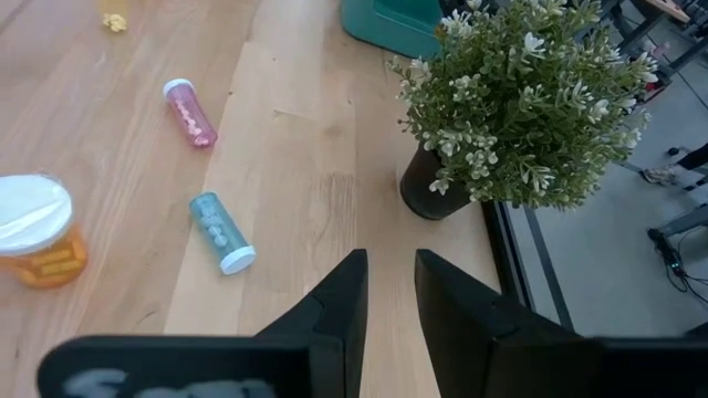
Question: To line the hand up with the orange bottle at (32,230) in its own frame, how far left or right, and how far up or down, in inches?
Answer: 6.9 to the left and 0.8 down

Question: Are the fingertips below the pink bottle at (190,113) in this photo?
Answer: yes

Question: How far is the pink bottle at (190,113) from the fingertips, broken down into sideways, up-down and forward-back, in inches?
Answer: 6.3 to the left, 0.7 up and 9.2 forward

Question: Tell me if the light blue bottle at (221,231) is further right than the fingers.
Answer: no

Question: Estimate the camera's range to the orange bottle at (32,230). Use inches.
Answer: 7.1

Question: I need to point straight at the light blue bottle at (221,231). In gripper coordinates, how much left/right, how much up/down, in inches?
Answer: 4.4 to the left and 2.3 down

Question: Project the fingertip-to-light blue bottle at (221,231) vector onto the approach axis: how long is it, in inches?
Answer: 5.7

